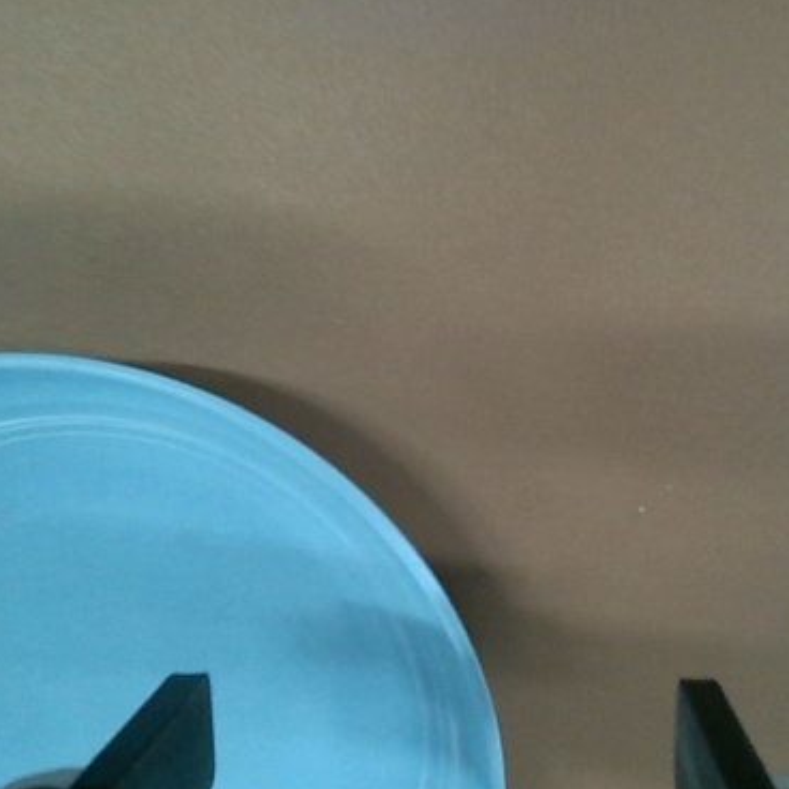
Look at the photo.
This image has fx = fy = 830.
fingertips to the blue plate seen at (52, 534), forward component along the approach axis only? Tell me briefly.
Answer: Still 3.5 cm.
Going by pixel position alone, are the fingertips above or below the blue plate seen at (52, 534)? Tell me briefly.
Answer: The fingertips appear below the blue plate seen at (52, 534) in the frame.
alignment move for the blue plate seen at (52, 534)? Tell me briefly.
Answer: 9.6 cm left and 2.4 cm up.
